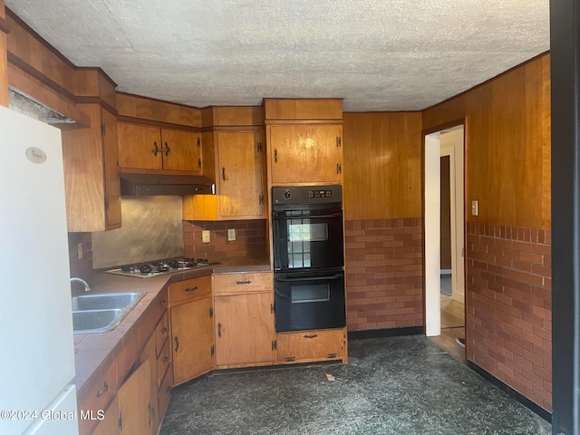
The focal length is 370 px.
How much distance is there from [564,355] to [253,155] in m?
2.91

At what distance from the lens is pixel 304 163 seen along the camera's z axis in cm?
305

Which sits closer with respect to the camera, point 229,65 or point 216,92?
point 229,65

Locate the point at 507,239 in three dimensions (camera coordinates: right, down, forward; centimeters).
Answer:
(153, 16, 258)

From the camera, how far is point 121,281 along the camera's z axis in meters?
2.57

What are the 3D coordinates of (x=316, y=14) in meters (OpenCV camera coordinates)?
(0.12, -0.91, 1.65)

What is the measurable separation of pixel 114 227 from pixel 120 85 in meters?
0.99

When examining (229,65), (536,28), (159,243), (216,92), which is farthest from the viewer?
(159,243)

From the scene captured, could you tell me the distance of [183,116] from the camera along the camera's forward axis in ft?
10.3

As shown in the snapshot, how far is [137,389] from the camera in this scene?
5.80 ft

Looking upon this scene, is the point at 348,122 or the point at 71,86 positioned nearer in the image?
the point at 71,86

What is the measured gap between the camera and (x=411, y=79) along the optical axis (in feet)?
8.68

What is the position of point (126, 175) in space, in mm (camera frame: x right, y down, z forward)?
(-1218, -314, 2734)

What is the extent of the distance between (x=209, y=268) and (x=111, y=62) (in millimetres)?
1609

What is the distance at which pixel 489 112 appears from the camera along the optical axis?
2.75 metres

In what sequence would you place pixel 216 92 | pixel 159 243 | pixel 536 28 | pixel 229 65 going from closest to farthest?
pixel 536 28
pixel 229 65
pixel 216 92
pixel 159 243

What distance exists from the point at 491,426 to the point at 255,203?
233 centimetres

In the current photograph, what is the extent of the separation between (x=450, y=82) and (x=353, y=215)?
4.79ft

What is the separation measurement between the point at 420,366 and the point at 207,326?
1.81m

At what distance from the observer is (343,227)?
10.2 ft

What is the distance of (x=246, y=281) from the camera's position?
301 centimetres

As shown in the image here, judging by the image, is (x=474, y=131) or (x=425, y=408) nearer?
(x=425, y=408)

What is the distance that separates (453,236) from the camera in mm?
4855
